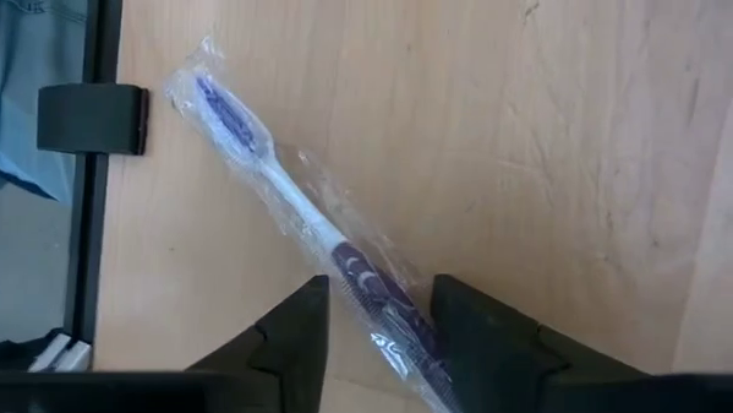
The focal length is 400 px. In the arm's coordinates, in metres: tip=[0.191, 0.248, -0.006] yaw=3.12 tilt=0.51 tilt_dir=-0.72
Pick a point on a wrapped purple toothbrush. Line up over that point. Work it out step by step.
Wrapped purple toothbrush: at (299, 210)
Spot straight below the gripper: (381, 290)
Error right in the image: about -0.018 m
Error up in the image: about 0.022 m
Image right, in the arm's axes = (cos(yaw), sin(yaw)) = (cos(3.12), sin(3.12)) = (-1.000, 0.022)
Image up, in the arm's axes = (-sin(yaw), cos(yaw)) = (-0.022, -1.000)
Move = error right * image right + error up * image up = -0.018 * (-1.000, 0.022) + 0.022 * (-0.022, -1.000) = (0.018, -0.022) m
New position = tip + move = (0.191, 0.248) + (0.018, -0.022) = (0.209, 0.226) m
Distance to move = sqrt(0.018^2 + (-0.022)^2) = 0.028 m
Lined up before the move (within 0.02 m)? 0.028 >= 0.02, so no
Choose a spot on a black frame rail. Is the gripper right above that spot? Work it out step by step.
Black frame rail: at (88, 233)
Spot straight below the gripper: (381, 290)
Error right in the image: about -0.099 m
Error up in the image: about 0.014 m
Image right, in the arm's axes = (cos(yaw), sin(yaw)) = (cos(3.12), sin(3.12)) = (-1.000, 0.022)
Image up, in the arm's axes = (-sin(yaw), cos(yaw)) = (-0.022, -1.000)
Move = error right * image right + error up * image up = -0.099 * (-1.000, 0.022) + 0.014 * (-0.022, -1.000) = (0.099, -0.016) m
New position = tip + move = (0.191, 0.248) + (0.099, -0.016) = (0.290, 0.232) m
Distance to move = sqrt(0.099^2 + (-0.016)^2) = 0.100 m
Lined up (within 0.02 m)? 0.100 >= 0.02, so no
